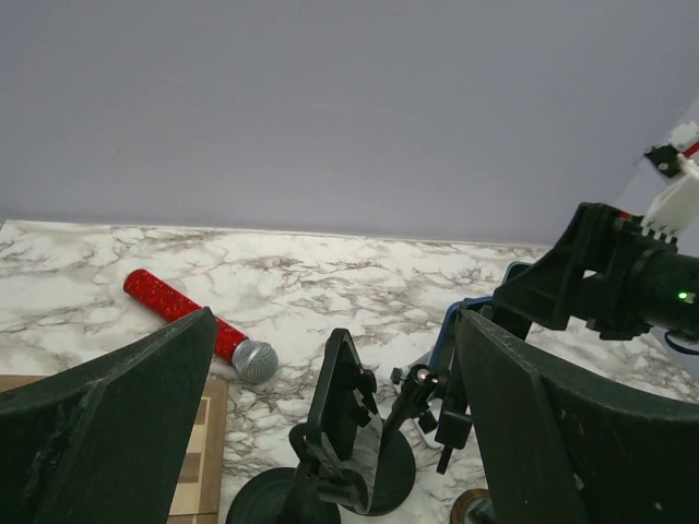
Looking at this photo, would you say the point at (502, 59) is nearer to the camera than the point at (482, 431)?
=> no
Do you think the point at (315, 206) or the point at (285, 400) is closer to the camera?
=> The point at (285, 400) is closer to the camera.
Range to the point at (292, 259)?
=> About 0.721 metres.
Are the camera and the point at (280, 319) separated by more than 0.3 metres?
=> yes
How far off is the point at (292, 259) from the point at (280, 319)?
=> Roughly 0.136 metres in a straight line.
